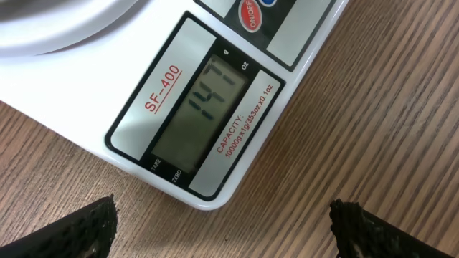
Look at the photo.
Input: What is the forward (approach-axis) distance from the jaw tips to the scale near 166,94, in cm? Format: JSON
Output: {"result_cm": 2.6}
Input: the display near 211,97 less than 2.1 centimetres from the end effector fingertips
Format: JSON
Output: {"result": false}
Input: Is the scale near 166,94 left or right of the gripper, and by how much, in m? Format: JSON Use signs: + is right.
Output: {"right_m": -0.027}
